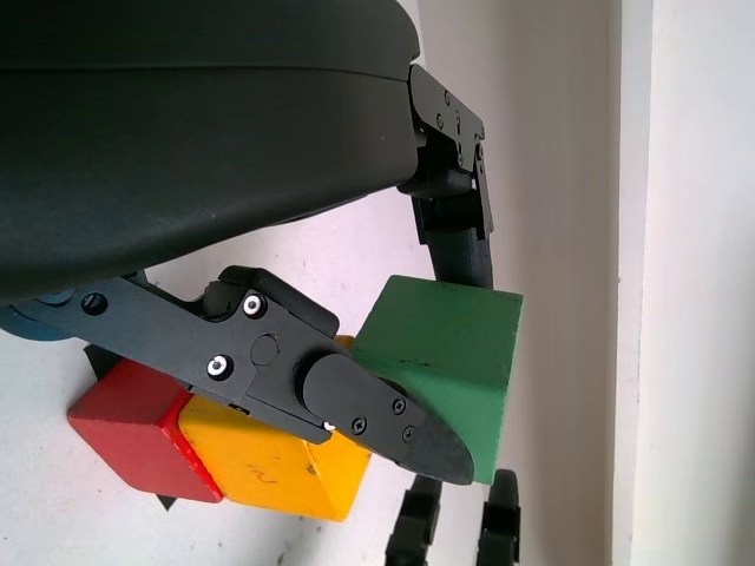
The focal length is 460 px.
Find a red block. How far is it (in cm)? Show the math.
Position in the image: (124, 418)
Edges: (101, 381), (220, 500)
Size in pixels = sqrt((220 - 101)**2 + (500 - 381)**2) = 168 px
Physical size ~ 6.4 cm
Distance from the camera = focal length * physical size / size in pixels = 460 * 6.4 / 168 = 17.5 cm
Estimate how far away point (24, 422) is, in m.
0.157
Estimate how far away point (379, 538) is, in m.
0.430
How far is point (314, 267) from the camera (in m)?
0.316
